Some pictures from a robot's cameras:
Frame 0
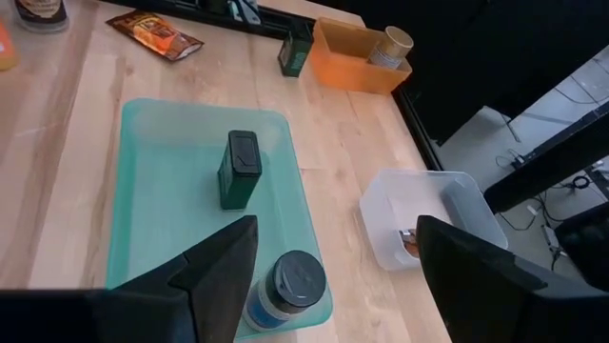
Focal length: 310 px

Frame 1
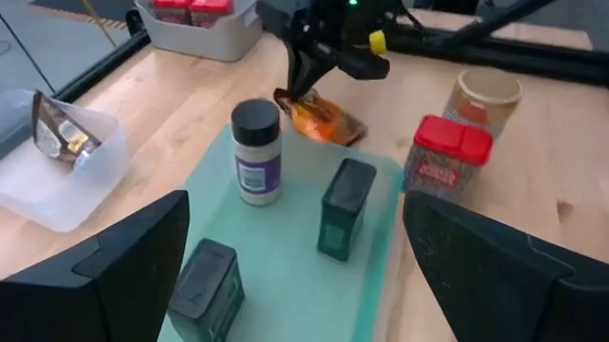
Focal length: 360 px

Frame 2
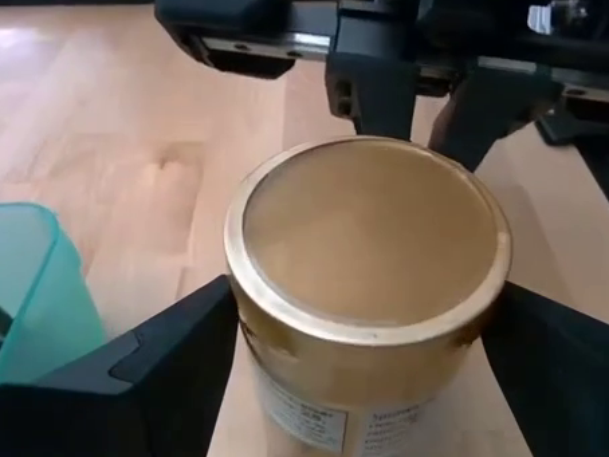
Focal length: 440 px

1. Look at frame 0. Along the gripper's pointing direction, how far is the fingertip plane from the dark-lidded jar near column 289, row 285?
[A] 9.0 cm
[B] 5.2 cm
[A] 9.0 cm
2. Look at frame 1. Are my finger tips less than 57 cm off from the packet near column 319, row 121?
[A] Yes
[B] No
[A] Yes
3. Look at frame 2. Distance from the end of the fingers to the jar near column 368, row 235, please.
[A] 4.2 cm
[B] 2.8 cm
[B] 2.8 cm
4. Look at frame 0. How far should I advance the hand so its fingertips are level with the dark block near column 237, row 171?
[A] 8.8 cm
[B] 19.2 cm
[B] 19.2 cm
